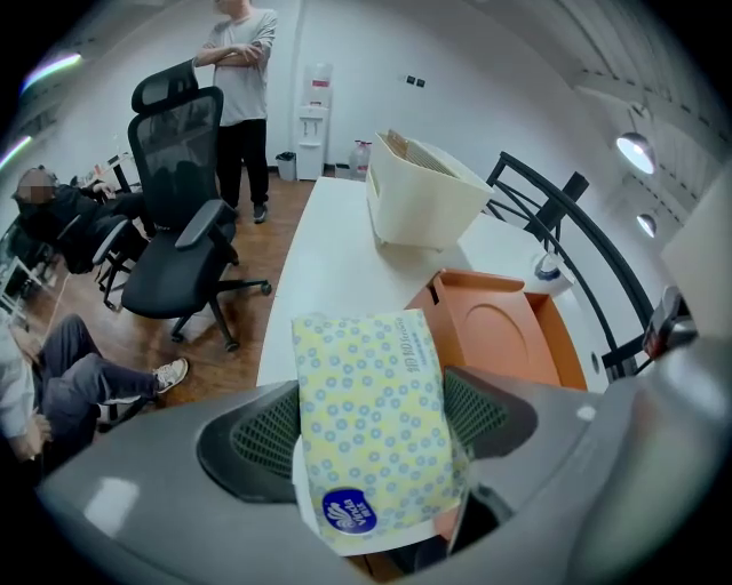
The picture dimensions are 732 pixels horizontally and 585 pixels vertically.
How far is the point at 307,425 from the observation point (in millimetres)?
67

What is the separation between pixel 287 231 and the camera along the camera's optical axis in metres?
1.295

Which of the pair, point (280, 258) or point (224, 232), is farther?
point (280, 258)

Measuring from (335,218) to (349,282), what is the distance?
0.138 m

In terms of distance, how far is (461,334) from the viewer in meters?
0.121

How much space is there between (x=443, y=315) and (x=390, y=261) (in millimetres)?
143

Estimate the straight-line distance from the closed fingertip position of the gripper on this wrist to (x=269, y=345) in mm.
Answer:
115

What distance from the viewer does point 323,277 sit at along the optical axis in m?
0.212

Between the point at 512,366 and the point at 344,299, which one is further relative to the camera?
the point at 344,299

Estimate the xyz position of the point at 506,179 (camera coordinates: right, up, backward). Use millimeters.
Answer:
(1990, 1605, -1869)

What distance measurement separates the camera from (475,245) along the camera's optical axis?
33.8 centimetres

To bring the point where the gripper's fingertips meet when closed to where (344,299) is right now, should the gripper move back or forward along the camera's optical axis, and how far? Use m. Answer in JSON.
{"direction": "forward", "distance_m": 0.091}

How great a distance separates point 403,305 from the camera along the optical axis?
0.707 feet

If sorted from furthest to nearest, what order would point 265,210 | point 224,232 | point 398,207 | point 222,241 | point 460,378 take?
point 265,210, point 224,232, point 222,241, point 398,207, point 460,378

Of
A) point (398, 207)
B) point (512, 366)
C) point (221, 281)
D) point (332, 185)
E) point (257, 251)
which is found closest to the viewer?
point (512, 366)

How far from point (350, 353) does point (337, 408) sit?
1.06 inches

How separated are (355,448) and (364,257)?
8.63 inches

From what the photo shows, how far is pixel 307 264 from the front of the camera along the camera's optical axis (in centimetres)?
21.7

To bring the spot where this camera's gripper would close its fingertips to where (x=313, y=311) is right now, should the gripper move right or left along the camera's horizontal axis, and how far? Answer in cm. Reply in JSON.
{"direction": "left", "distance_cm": 6.9}

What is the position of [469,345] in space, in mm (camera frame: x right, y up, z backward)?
(76, -43, -118)

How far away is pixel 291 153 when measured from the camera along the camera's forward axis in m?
1.569

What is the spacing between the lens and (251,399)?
51 mm

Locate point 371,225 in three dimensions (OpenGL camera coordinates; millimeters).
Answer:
(3, 113, -293)

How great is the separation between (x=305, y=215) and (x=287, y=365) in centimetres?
23.9

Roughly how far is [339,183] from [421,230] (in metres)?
0.262

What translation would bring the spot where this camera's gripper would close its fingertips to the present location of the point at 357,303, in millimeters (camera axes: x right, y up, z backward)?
(-22, 37, -93)

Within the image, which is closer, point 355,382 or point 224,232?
point 355,382
